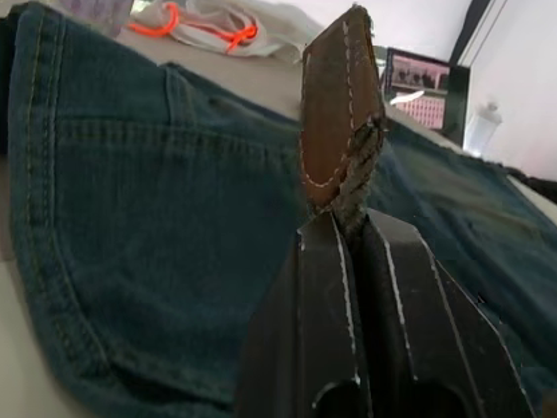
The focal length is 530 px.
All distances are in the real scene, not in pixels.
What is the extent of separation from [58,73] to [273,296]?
0.223 meters

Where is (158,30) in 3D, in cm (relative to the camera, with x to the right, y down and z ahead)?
(-13.2, -19.7, 58.4)

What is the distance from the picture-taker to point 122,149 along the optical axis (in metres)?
0.254

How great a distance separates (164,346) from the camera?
7.68 inches

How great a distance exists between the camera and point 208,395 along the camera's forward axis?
17.9cm

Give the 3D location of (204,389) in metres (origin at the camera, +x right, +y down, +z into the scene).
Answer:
(-0.025, 0.061, 0.181)

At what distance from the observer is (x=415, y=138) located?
0.616m

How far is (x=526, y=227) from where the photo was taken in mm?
499

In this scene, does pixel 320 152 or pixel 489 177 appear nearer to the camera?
pixel 320 152

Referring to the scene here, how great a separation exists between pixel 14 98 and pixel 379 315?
224mm

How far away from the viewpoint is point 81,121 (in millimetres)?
249

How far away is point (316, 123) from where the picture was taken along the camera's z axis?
105 millimetres

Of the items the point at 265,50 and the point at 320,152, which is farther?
the point at 265,50

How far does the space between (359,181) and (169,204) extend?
6.87 inches

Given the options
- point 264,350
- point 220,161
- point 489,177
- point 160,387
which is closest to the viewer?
point 264,350

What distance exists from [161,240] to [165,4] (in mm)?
463

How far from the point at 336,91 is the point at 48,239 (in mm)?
152

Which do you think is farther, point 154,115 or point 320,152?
point 154,115

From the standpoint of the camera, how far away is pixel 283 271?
7.3 centimetres

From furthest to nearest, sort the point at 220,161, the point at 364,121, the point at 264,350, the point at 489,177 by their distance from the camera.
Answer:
the point at 489,177
the point at 220,161
the point at 364,121
the point at 264,350

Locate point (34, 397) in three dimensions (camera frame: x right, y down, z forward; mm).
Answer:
(-74, 57, 164)

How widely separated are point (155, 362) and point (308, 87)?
0.385ft

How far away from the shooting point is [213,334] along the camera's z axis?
0.209m
